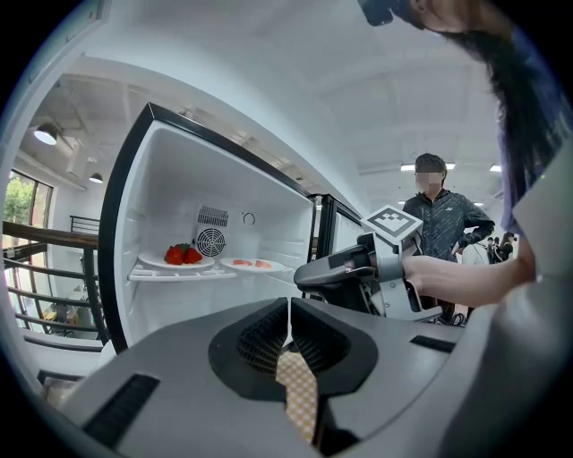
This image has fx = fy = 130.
Query: What is the distance between the camera and point (321, 174)? [inches] Tell me briefly.
Result: 80.4 inches from the camera.
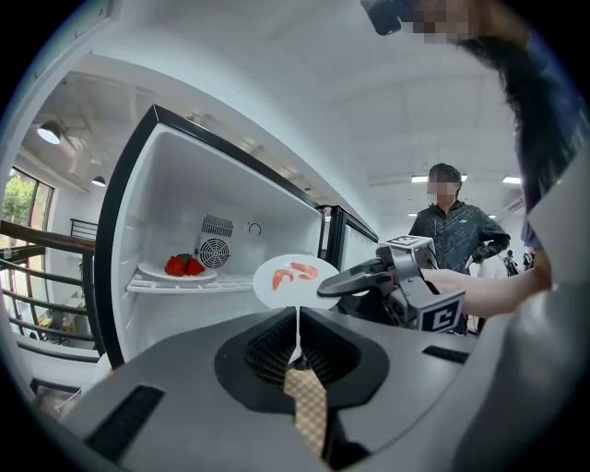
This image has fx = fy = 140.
Query: What is the distance between the camera and point (377, 119)? [inches] Tell me briefly.
Result: 76.4 inches from the camera.
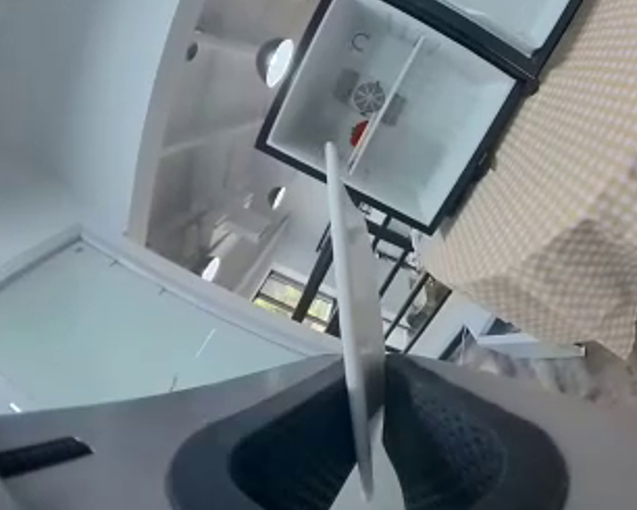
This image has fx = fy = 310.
Query: What is the distance between the camera and point (521, 348)? [inches] Tell me briefly.
Result: 43.0 inches from the camera.
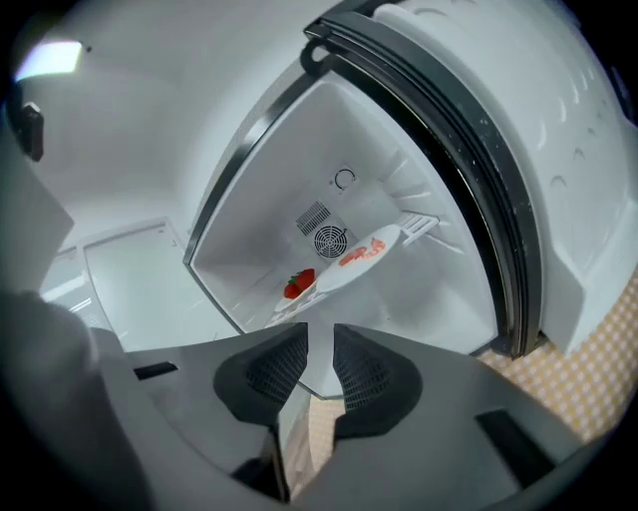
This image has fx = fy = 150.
Query: What is the distance between the camera and point (275, 280)? [inches] Tell me briefly.
Result: 15.5 inches from the camera.
